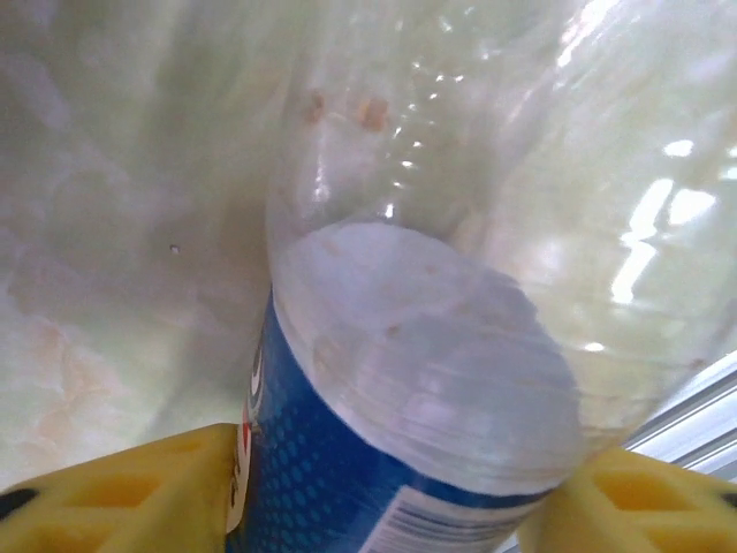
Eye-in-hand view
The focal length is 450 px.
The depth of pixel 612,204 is 10.6cm.
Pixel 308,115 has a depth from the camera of 9.1cm.
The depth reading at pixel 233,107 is 8.9cm.
